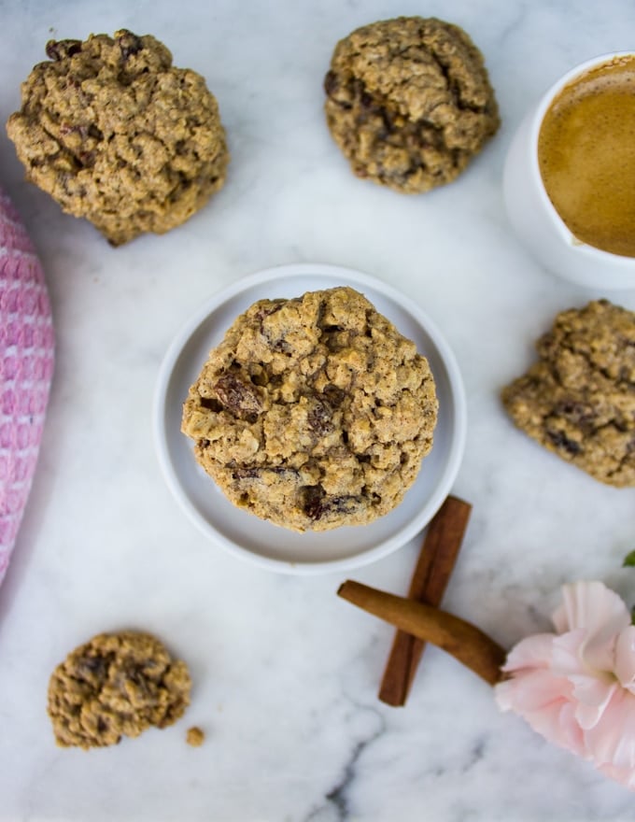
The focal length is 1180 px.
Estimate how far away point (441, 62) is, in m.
0.405
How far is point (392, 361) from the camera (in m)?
0.348
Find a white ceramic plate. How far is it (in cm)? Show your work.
Location: (252, 527)
Endpoints: (176, 336), (429, 518)
Apparent span = √((429 − 176)² + (518 − 336)²) = 312 px
Real span ≈ 10.5 cm
Distance = focal length × real span / apparent span = 1180 × 10.5 / 312 = 39.7 cm
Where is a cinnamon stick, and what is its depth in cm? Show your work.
Location: (426, 593)
Endpoints: (388, 703), (458, 498)
Apparent span = √((458 − 388)² + (703 − 498)²) = 217 px
Real span ≈ 7.8 cm
Distance = focal length × real span / apparent span = 1180 × 7.8 / 217 = 42.4 cm
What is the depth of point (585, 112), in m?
0.399
